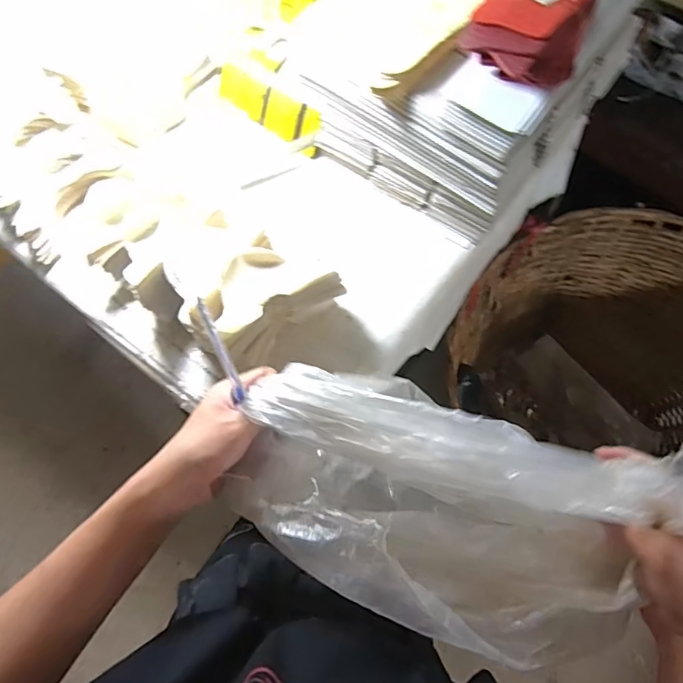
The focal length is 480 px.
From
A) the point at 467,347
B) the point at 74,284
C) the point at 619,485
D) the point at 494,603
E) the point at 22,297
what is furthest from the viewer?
the point at 22,297

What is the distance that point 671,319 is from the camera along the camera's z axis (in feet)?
3.896

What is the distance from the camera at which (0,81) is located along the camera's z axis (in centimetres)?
76.5

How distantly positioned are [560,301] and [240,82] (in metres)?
1.019

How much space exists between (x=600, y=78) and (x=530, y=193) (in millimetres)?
201

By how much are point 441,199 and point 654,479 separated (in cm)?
46.8

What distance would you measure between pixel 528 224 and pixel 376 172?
398 millimetres

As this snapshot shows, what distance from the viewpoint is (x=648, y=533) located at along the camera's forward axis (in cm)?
34.8

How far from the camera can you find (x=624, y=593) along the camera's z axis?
0.343 metres

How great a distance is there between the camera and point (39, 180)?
0.699 metres

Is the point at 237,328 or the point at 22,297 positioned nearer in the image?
the point at 237,328

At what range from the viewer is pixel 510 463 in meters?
0.320

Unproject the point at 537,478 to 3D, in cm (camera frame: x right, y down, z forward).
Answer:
(13.6, 9.4, 32.2)

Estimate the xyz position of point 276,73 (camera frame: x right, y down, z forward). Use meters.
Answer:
(-0.097, -0.410, 0.747)

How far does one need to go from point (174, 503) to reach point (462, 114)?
47.8cm

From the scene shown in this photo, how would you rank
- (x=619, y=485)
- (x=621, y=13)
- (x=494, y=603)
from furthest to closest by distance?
(x=621, y=13), (x=494, y=603), (x=619, y=485)

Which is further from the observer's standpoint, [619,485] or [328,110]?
[328,110]

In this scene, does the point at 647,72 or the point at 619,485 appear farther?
the point at 647,72

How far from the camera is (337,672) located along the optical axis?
0.339 m

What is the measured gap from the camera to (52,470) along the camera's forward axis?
4.989 ft

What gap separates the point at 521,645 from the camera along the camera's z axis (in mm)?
336

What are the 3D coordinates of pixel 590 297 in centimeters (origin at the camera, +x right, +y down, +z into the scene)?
(70.1, -12.6, 130.1)

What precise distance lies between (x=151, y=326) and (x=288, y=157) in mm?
337
